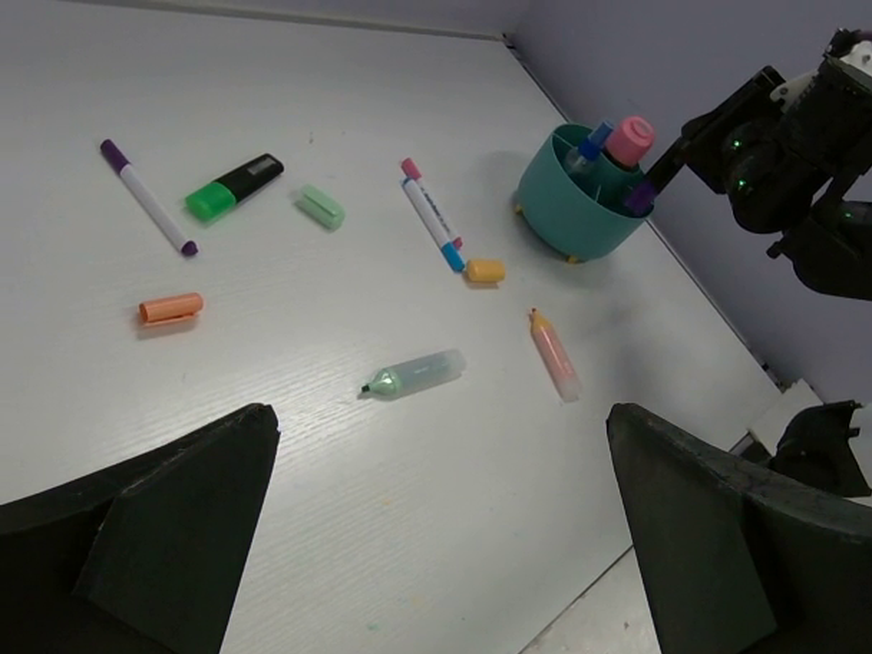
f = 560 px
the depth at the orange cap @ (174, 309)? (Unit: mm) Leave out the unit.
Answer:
395
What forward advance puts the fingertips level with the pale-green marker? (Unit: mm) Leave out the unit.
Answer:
199
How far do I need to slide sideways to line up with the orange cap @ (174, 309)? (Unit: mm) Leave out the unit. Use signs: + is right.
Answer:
-198
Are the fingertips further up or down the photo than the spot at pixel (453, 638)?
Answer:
up
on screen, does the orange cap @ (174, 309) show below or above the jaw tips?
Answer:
above
